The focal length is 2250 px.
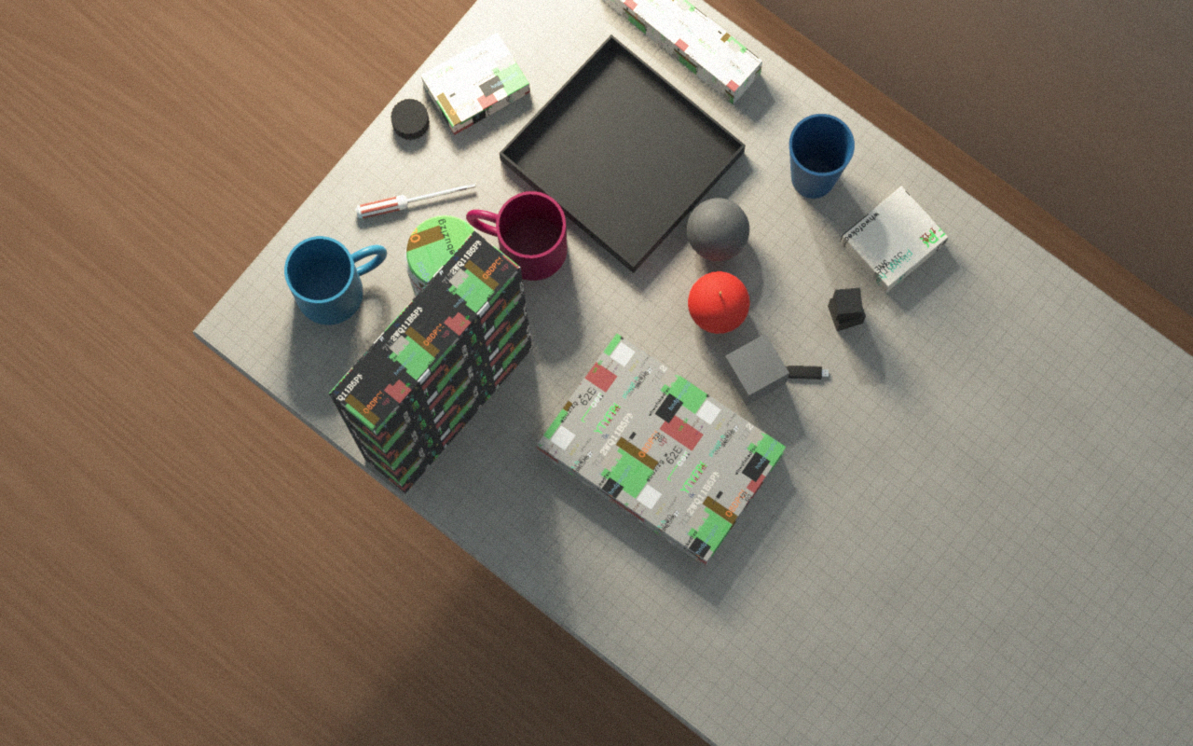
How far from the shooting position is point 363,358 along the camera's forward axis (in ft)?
6.787

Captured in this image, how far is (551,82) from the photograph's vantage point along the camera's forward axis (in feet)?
8.053

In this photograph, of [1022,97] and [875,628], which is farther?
[1022,97]

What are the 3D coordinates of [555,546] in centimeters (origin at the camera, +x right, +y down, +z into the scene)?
(-4.2, 18.0, 233.3)

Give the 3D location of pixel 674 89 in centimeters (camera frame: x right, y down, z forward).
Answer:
(8.4, -30.5, 242.8)

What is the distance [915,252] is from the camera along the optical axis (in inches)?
93.60

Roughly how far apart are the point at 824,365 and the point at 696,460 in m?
0.178

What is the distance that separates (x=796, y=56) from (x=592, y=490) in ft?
3.255

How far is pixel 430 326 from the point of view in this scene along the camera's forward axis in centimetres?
207.5

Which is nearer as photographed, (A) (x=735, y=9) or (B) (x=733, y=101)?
(B) (x=733, y=101)

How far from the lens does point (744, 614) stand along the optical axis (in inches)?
91.14

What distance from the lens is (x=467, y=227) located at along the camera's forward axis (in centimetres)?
227.4

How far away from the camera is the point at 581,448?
2325 millimetres

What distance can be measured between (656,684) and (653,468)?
22.1 centimetres

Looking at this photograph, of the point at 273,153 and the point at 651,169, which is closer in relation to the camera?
the point at 651,169

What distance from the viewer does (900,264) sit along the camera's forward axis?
2.374m

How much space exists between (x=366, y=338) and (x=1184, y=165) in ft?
3.283

